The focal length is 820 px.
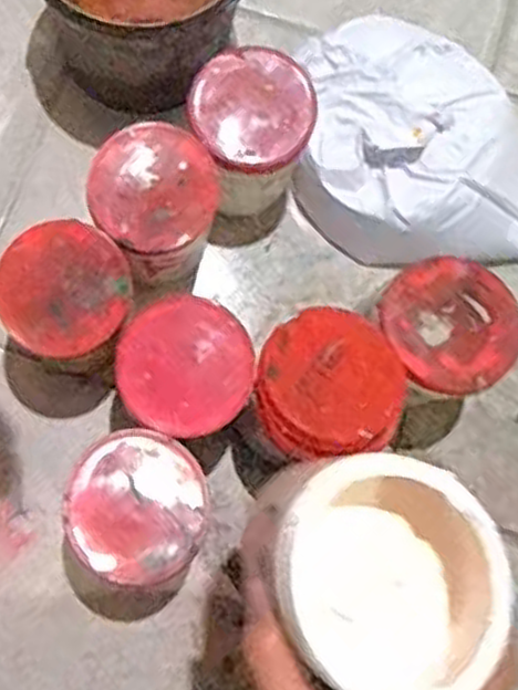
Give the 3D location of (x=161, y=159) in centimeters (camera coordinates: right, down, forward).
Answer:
(-7.4, -14.0, 60.5)

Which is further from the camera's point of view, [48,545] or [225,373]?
[48,545]

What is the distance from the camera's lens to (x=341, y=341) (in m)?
0.60

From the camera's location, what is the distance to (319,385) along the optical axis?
1.958 ft

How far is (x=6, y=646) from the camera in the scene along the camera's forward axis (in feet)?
2.28

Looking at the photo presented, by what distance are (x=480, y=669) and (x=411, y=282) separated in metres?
0.31

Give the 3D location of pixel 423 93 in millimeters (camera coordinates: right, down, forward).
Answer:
(147, -226, 731)

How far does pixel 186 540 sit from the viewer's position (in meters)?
0.57

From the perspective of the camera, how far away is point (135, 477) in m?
0.57

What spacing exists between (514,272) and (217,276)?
27.7 cm

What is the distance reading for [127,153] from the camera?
23.56 inches

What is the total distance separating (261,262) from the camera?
2.512 ft

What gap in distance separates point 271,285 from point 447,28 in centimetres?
32.8

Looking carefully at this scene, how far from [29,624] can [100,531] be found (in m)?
0.19

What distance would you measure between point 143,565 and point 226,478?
7.11 inches

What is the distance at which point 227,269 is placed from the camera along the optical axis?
75.7 centimetres

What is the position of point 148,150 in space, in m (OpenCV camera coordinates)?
(-0.083, -0.147, 0.602)

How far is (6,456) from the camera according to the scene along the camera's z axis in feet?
2.34

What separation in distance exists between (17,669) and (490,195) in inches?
21.86
